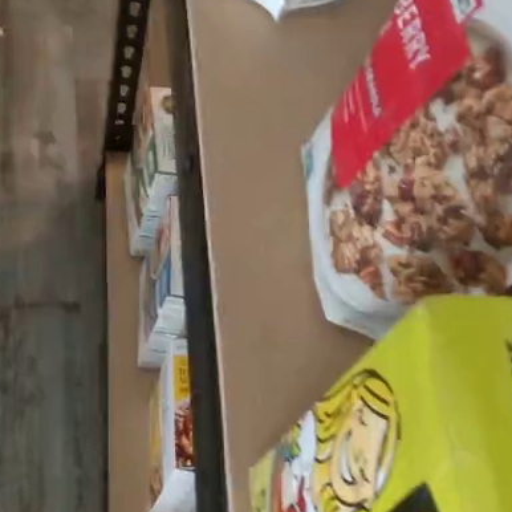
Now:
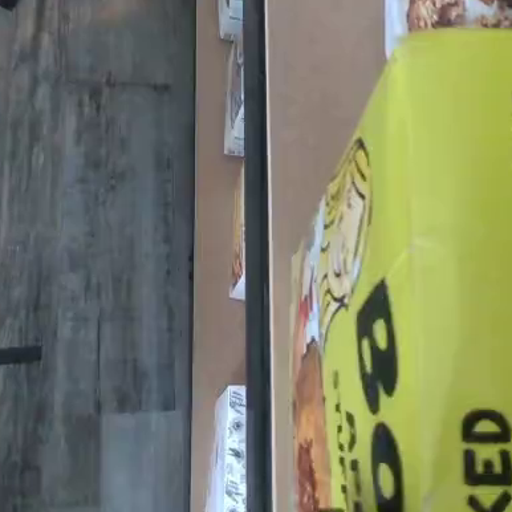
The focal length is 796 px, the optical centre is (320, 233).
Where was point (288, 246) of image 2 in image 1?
[247, 459]
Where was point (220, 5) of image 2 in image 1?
[131, 226]
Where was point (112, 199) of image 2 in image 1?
[20, 423]
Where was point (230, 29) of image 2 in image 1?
[140, 246]
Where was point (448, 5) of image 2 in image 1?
[368, 247]
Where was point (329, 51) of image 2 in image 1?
[267, 284]
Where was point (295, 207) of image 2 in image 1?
[248, 424]
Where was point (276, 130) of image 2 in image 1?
[227, 356]
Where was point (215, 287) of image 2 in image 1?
[132, 507]
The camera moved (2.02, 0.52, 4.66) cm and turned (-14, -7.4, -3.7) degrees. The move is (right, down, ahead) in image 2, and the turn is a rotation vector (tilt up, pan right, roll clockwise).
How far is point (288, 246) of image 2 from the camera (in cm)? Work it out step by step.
Same point in image 1: (247, 459)
Lens distortion: small
Corrected for the turn = (247, 459) rotated by (14, 7.4, 3.7) degrees = (344, 256)
Disparity in x = 344 - 288 = 56 px
Pixels from centre = 344 - 320 = 24 px
Depth = (focal length * move right - pixels from centre * move ahead) / disparity = (796 * 2.02 - 24 * 4.66) / 56 = (1607.92 - 111.84) / 56 = 1496.08 / 56 = 26.7 cm
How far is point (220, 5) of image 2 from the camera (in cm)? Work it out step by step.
Same point in image 1: (131, 226)
Lens distortion: small
Corrected for the turn = (131, 226) rotated by (14, 7.4, 3.7) degrees = (240, 20)
Disparity in x = 240 - 220 = 20 px
Pixels from centre = 240 - 320 = -80 px
Depth = (focal length * move right - pixels from centre * move ahead) / disparity = (796 * 2.02 - (-80) * 4.66) / 20 = (1607.92 - (-372.8)) / 20 = 1980.72 / 20 = 99.0 cm
